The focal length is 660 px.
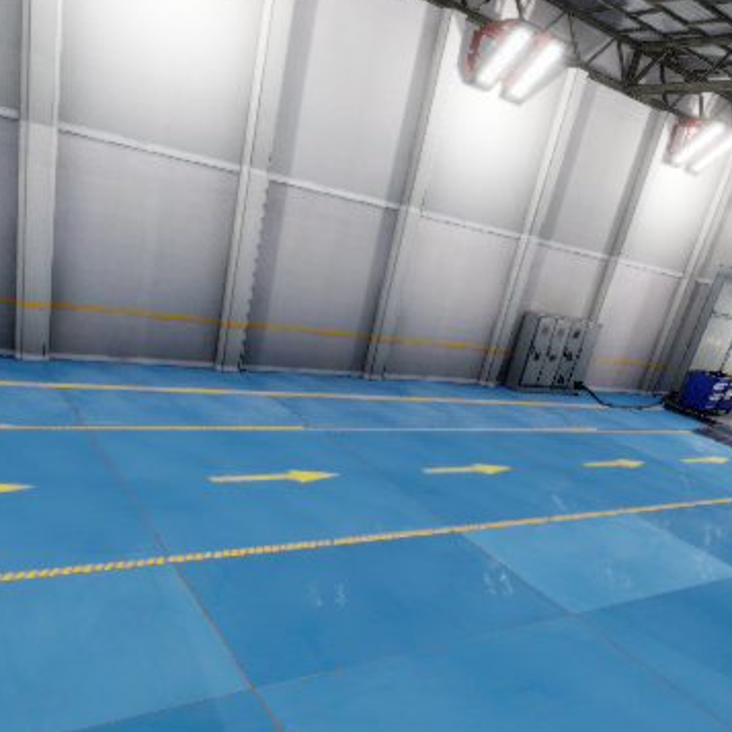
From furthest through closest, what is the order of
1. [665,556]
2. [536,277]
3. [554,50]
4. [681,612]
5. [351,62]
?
[536,277]
[554,50]
[351,62]
[665,556]
[681,612]

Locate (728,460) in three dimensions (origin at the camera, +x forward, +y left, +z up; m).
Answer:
(16.59, -8.98, -2.48)

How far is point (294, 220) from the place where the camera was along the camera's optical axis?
1475 centimetres

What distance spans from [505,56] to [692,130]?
8.39 metres

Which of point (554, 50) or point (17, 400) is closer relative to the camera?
point (17, 400)

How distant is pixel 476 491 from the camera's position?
1049cm

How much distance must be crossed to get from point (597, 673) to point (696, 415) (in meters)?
17.0

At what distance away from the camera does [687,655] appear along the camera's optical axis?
687 centimetres

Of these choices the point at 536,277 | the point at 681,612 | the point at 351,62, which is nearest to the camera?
the point at 681,612

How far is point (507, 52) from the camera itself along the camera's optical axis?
51.6ft

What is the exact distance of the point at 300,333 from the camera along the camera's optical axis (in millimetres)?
15563

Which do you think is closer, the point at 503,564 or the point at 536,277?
the point at 503,564

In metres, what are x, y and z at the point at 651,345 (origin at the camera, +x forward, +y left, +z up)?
(23.42, -9.69, 0.46)

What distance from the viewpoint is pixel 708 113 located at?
21.4 metres

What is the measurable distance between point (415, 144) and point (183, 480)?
1032 centimetres

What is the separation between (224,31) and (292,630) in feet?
36.9

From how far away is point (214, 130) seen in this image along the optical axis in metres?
13.3

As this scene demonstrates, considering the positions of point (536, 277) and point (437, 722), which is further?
point (536, 277)

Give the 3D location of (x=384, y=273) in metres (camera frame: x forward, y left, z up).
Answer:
(16.43, -0.40, 2.05)

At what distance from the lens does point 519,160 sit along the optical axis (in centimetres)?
1779

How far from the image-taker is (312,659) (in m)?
5.38

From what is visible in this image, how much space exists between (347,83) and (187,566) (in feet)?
37.2

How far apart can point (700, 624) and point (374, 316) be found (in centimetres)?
1062
